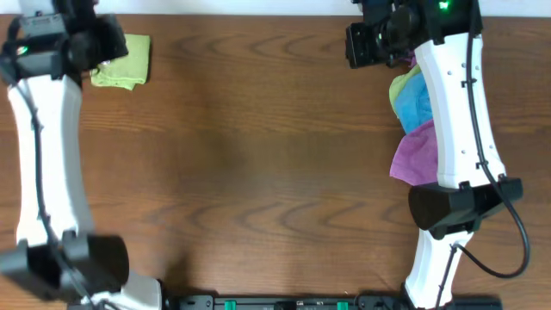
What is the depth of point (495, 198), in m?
0.499
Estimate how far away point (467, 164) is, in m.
0.456
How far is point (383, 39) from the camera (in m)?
0.574
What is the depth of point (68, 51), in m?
0.466
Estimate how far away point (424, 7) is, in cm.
44.8
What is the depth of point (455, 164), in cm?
46.3
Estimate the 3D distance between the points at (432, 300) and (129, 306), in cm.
48.6
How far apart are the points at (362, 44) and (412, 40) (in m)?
0.135
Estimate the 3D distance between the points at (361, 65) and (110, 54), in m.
0.400
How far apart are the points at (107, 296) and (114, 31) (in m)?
0.393
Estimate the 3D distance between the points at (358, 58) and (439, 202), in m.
0.261
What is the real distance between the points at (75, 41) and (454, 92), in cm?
46.6
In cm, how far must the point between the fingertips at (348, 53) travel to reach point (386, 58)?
10.3
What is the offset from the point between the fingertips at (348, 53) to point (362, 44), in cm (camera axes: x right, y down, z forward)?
0.4, 1.1, -10.2
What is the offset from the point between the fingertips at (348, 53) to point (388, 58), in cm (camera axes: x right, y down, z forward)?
5.0, 3.0, -8.5
